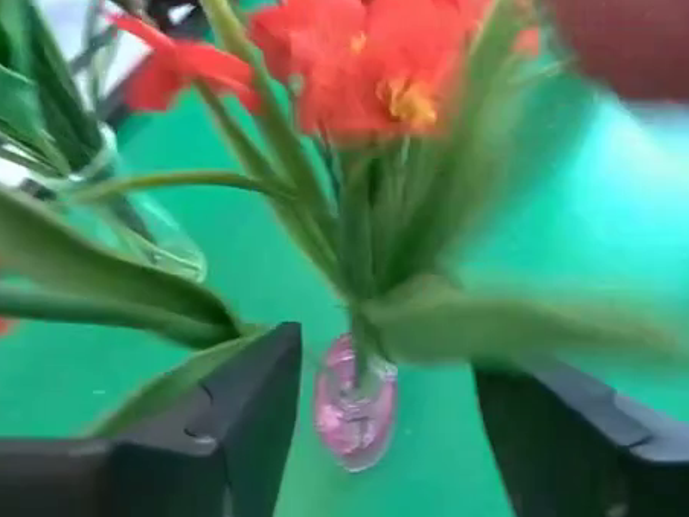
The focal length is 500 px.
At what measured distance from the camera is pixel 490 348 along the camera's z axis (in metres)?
0.090

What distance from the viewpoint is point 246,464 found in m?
0.067

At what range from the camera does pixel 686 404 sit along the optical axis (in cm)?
30.7

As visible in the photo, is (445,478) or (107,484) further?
(445,478)

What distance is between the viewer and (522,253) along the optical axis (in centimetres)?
36.7

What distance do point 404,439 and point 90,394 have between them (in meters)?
0.217

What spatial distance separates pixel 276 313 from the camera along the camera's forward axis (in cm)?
35.8

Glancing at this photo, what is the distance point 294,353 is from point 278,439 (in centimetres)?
1.7

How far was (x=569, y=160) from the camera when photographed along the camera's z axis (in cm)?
40.6

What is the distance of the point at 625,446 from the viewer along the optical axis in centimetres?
5.8

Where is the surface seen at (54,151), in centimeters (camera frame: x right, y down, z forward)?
(-14.3, -5.2, 24.0)

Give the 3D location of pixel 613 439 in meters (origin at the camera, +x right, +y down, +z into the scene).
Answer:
(0.033, 0.022, 0.060)

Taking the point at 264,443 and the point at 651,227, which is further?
the point at 651,227

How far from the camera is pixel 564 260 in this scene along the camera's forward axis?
14.25 inches

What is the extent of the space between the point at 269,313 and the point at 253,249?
5.7cm

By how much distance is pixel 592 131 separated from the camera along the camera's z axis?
420mm

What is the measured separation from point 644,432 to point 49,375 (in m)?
0.383

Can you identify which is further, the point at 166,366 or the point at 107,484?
the point at 166,366

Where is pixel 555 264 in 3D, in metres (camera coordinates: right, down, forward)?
(0.154, 0.004, 0.361)

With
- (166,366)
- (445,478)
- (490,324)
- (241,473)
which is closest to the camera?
(241,473)

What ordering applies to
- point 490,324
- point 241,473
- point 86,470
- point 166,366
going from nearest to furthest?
point 86,470 → point 241,473 → point 490,324 → point 166,366

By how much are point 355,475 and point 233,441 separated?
264mm
